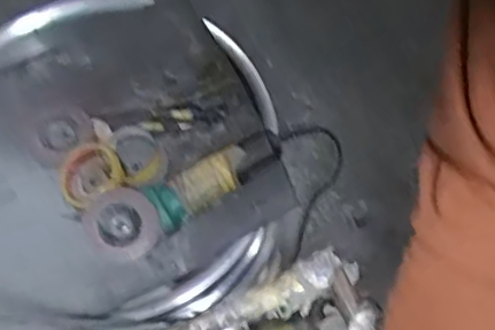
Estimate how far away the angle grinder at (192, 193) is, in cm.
86.0
